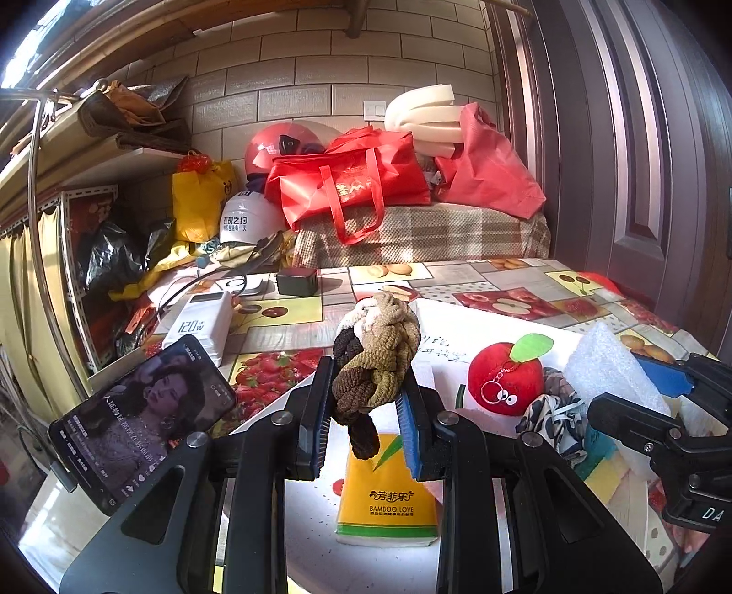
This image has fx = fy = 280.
closer one? the spot at 574,419 / the spot at 591,217
A. the spot at 574,419 B. the spot at 591,217
A
What is the distance between the spot at 574,419 and the spot at 396,114, measured point to point?
A. 81 centimeters B. 173 centimeters
A
how far the spot at 246,345 from the spot at 473,186
A. 44 centimeters B. 66 centimeters
B
In terms of distance to the camera, which is greater: the spot at 473,186 or the spot at 580,414?
A. the spot at 473,186 B. the spot at 580,414
A
